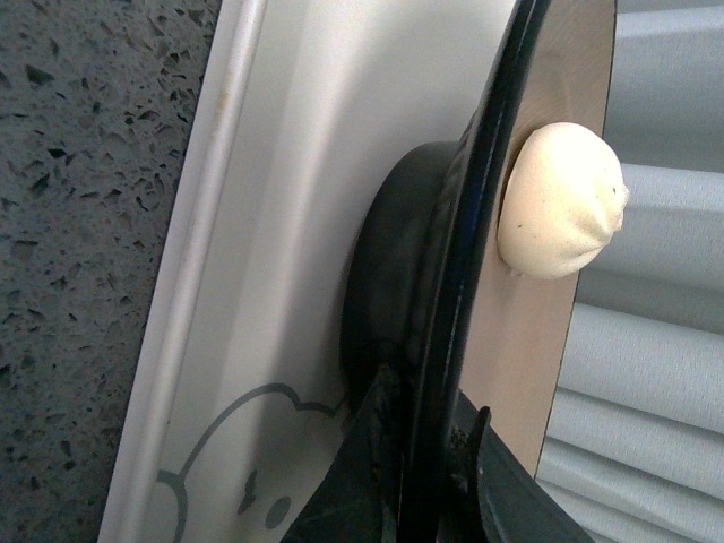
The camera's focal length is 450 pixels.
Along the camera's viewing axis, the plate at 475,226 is 0.062m out.
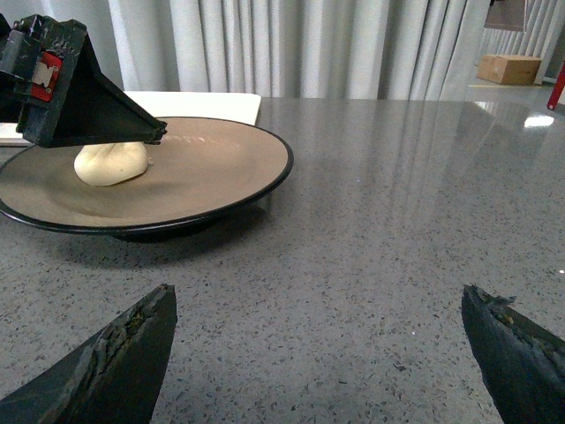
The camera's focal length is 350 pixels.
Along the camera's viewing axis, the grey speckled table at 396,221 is 0.300m out.
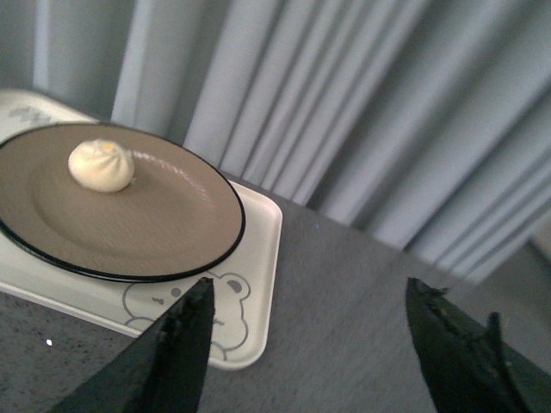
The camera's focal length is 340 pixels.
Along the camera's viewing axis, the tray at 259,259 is 0.404m out.
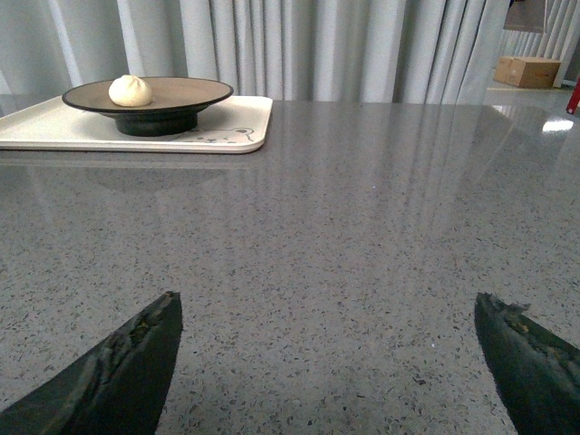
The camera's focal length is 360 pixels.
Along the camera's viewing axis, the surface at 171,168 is 0.402m out.
